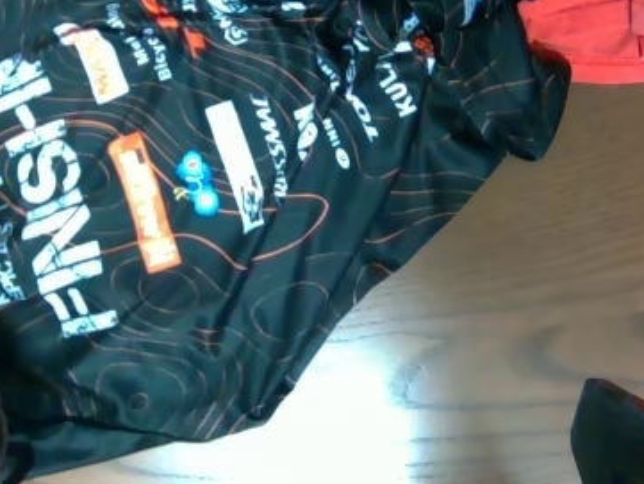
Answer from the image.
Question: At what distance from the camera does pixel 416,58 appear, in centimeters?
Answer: 37.2 cm

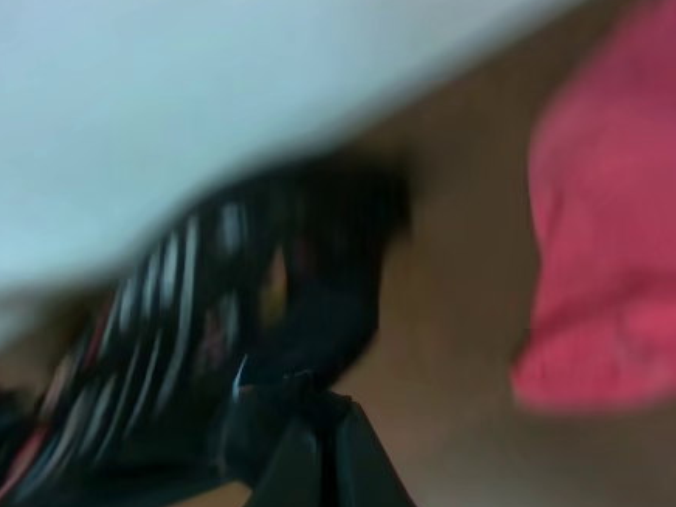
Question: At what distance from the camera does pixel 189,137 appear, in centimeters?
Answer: 51.7 cm

